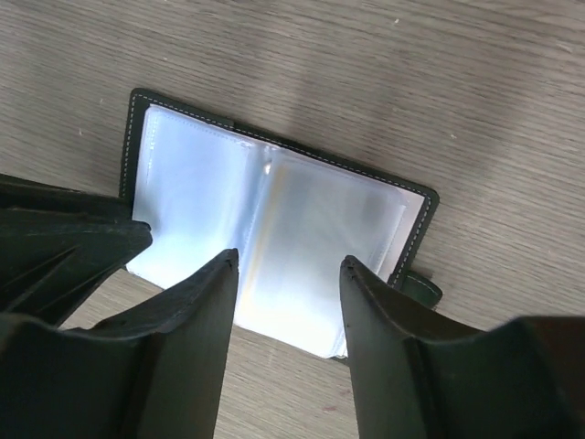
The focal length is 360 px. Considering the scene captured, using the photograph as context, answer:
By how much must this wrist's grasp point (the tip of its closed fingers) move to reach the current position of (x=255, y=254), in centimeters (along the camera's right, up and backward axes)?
(-1.7, 0.0, -3.2)

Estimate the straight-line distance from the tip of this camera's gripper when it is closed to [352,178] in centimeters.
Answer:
4.8

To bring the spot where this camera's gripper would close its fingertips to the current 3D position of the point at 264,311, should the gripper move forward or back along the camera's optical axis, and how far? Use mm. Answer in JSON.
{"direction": "forward", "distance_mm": 41}

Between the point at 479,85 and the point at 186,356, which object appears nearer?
the point at 186,356

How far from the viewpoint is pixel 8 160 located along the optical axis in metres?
0.214

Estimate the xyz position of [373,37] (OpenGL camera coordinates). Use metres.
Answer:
(0.033, 0.076, -0.149)

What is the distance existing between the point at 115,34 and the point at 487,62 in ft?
0.564

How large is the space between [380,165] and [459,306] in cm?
7.9

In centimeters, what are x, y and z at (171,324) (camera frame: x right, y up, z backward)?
(-2.6, -2.2, -7.6)

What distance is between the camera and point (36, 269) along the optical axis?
14.2 cm

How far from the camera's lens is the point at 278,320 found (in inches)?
7.48

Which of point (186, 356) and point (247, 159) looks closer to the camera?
point (186, 356)

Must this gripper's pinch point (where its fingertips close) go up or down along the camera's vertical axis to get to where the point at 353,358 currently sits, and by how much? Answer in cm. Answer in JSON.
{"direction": "down", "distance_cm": 2.8}

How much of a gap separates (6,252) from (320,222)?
12.4cm

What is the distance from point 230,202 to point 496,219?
12.3 cm

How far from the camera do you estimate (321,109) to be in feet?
0.533

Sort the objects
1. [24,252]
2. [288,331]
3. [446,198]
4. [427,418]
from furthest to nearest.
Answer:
[288,331], [446,198], [24,252], [427,418]

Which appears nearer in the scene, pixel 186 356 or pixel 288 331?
pixel 186 356

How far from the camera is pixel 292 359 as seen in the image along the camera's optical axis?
8.03 inches

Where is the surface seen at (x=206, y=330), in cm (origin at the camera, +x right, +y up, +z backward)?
(-2.5, -3.1, -10.0)

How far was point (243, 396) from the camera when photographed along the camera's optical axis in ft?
0.724

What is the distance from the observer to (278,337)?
0.194 metres

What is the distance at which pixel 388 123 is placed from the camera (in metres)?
0.157

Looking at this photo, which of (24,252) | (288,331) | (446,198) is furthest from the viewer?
(288,331)

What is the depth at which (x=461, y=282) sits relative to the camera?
6.62 inches

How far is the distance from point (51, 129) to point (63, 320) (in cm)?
11.0
